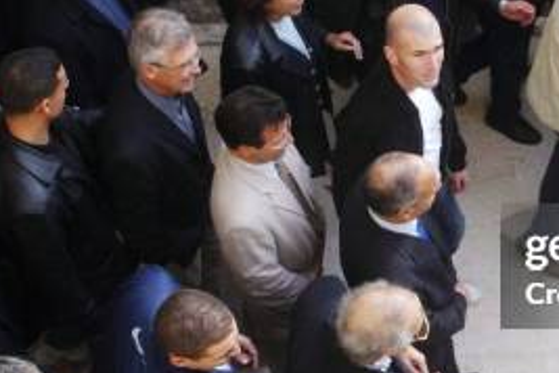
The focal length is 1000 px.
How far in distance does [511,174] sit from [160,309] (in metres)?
2.35

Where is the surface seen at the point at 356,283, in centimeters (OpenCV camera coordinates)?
(25, 31, 324)

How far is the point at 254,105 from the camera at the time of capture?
3.11m

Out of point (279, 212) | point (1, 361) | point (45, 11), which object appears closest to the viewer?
point (1, 361)

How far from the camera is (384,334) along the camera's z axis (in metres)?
2.68

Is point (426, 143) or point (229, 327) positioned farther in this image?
point (426, 143)

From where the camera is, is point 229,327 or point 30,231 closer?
point 229,327

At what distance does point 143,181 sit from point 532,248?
175cm

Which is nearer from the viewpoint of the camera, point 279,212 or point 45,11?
point 279,212

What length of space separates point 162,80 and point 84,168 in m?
0.42

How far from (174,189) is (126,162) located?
246 millimetres

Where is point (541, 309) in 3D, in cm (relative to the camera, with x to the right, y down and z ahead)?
(111, 52, 421)

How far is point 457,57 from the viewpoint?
187 inches

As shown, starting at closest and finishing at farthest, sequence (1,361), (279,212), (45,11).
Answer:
(1,361) < (279,212) < (45,11)

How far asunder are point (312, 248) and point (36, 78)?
109 cm

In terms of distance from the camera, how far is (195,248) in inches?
156

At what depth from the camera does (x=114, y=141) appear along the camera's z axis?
3509 mm

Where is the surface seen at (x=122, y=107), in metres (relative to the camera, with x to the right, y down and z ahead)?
(-0.54, -0.27, 3.52)

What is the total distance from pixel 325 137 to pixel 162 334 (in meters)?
1.67

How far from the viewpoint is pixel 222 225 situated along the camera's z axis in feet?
10.9

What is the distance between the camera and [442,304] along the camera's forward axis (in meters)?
3.31

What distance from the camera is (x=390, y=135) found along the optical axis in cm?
346

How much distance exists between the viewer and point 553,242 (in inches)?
168
